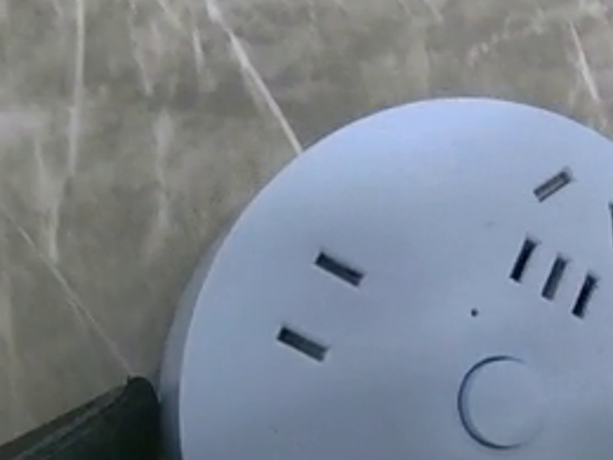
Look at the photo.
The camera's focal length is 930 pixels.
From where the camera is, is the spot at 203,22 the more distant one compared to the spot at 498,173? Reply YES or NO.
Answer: YES
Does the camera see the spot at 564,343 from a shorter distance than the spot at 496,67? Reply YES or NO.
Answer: YES
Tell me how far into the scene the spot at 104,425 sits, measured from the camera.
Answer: 13.2 centimetres
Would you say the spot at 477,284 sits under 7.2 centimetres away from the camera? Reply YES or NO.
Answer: NO
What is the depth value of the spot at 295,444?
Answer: 13.4 centimetres
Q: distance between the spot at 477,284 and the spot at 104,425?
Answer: 5.9 centimetres
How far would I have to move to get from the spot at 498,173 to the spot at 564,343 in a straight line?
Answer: 3.0 centimetres
